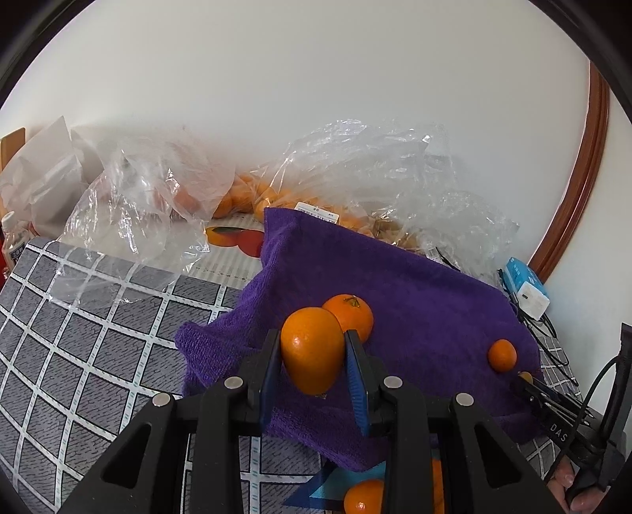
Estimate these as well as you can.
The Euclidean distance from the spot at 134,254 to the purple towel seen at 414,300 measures 0.293 m.
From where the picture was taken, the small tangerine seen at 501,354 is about 0.196 m away.
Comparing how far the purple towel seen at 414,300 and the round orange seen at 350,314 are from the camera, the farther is the purple towel.
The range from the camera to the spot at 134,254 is 0.174 m.
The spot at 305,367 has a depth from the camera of 0.095 m.
